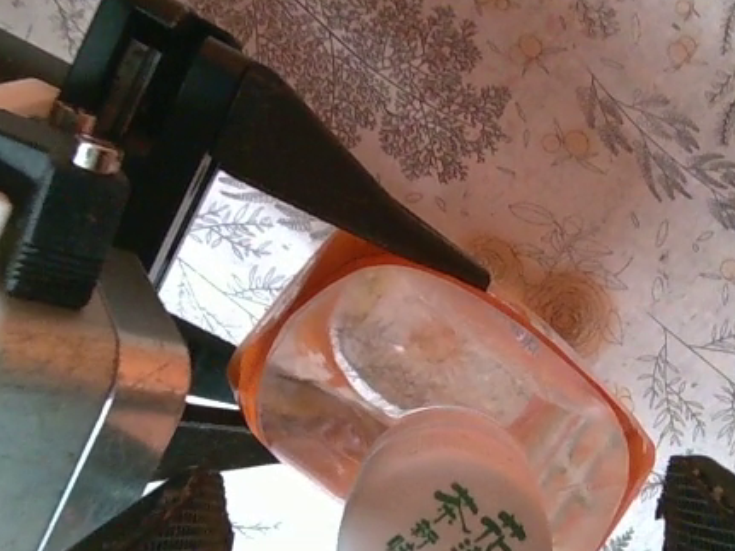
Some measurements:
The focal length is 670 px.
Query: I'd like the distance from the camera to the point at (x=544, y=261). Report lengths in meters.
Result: 0.288
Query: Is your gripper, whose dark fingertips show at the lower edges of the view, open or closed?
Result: Your gripper is open.
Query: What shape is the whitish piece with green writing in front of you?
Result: It is round.
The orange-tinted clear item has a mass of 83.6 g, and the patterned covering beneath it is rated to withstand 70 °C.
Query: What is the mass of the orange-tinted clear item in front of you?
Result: Its mass is 83.6 g.
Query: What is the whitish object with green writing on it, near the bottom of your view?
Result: A bottle cap.
